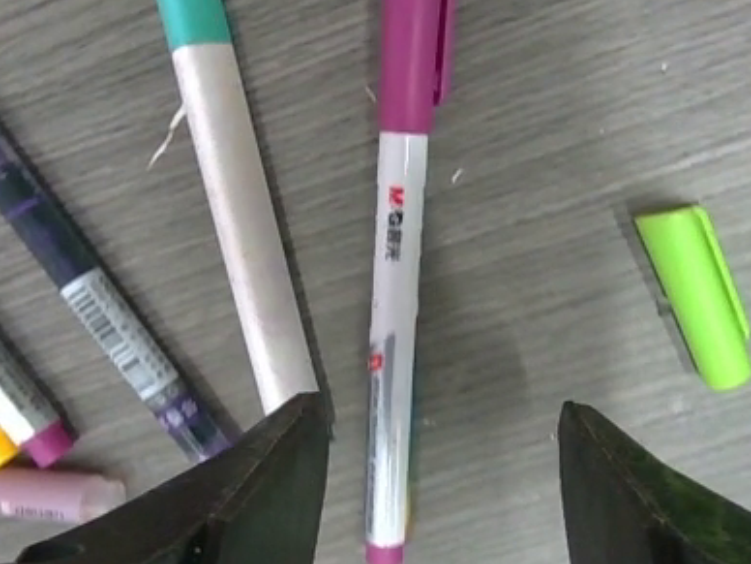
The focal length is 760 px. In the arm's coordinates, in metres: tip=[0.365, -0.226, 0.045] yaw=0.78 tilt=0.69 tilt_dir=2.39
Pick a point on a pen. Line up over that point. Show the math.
Pen: at (395, 345)
Where the gripper would land: (445, 378)
Offset right in the image ≈ -0.011 m
Offset up in the image ≈ 0.009 m
Image right, in the arm's axes = (cos(yaw), sin(yaw)) = (cos(0.78), sin(0.78)) = (0.711, 0.703)
Image up, in the arm's axes = (-sin(yaw), cos(yaw)) = (-0.703, 0.711)
Move = offset right × image right + offset up × image up = -0.011 × (0.711, 0.703) + 0.009 × (-0.703, 0.711) = (-0.014, -0.001) m
New position = tip + move = (0.365, -0.226) + (-0.014, -0.001) = (0.351, -0.227) m
Distance to move = √((-0.014)² + (-0.001)²) = 0.014 m
Lined up already (within 0.02 m)? 0.014 < 0.02, so yes
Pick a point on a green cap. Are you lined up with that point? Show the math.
Green cap: at (697, 295)
Where the gripper would land: (445, 378)
Offset right in the image ≈ 0.052 m
Offset up in the image ≈ 0.021 m
Image right, in the arm's axes = (cos(yaw), sin(yaw)) = (cos(0.78), sin(0.78)) = (0.711, 0.703)
Image up, in the arm's axes = (-sin(yaw), cos(yaw)) = (-0.703, 0.711)
Move = offset right × image right + offset up × image up = 0.052 × (0.711, 0.703) + 0.021 × (-0.703, 0.711) = (0.022, 0.051) m
New position = tip + move = (0.365, -0.226) + (0.022, 0.051) = (0.387, -0.175) m
Distance to move = √(0.022² + 0.051²) = 0.056 m
Lined up (within 0.02 m)? 0.056 ≥ 0.02, so no
